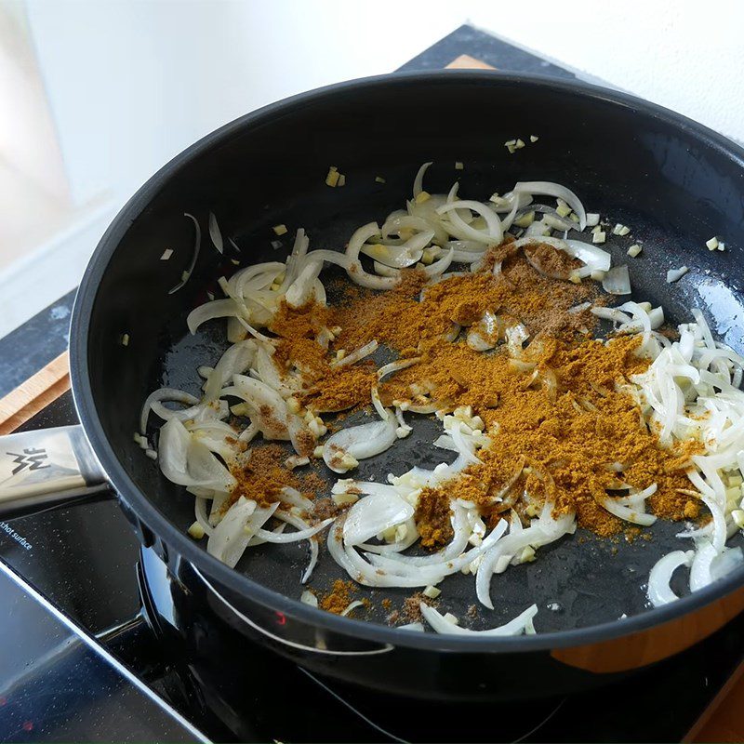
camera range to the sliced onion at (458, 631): 500 mm
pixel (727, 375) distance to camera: 577 mm
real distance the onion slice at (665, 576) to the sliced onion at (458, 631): 82 mm
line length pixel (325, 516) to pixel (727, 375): 179 mm
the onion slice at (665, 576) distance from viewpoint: 517 mm
